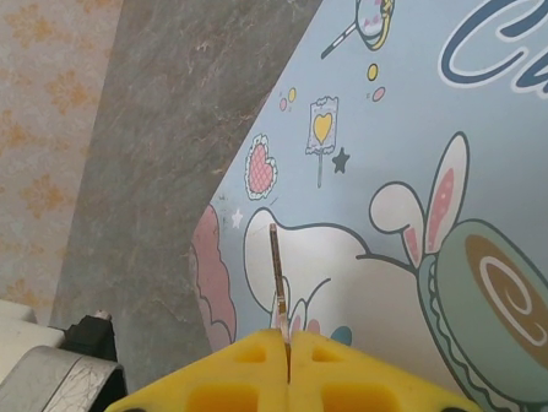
### Depth reading at the key at 277,275? Measure in cm. Roughly is fine. Just the number.
12

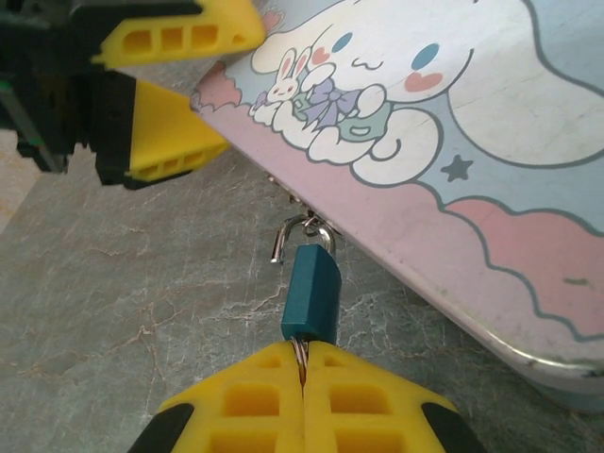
### Depth reading at the padlock at 313,293? Measure in cm. Roughly is fine. Just the number.
10

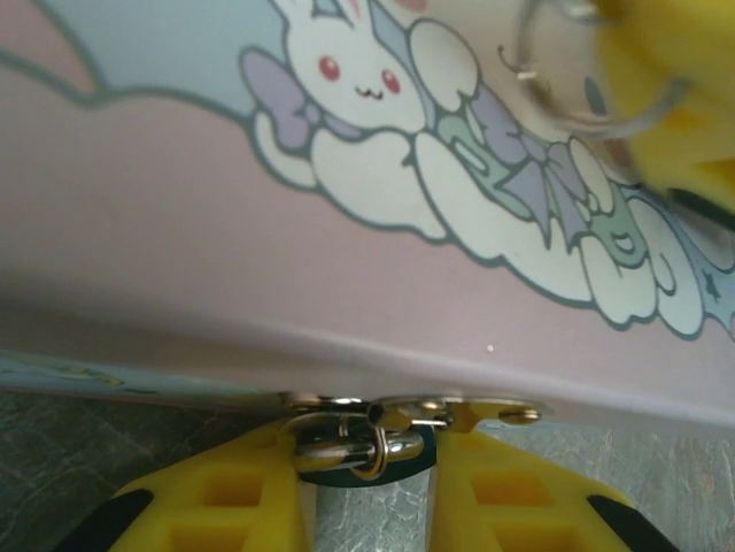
### Depth reading at the pale-blue cartoon tin at 345,231? Measure in cm. Roughly is fine. Just the number.
5

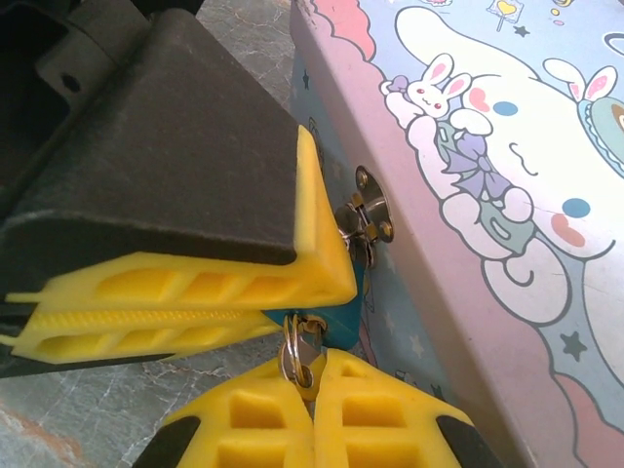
### Depth reading at the small metal key at 295,351? Measure in cm. Roughly is fine. Just the number.
8

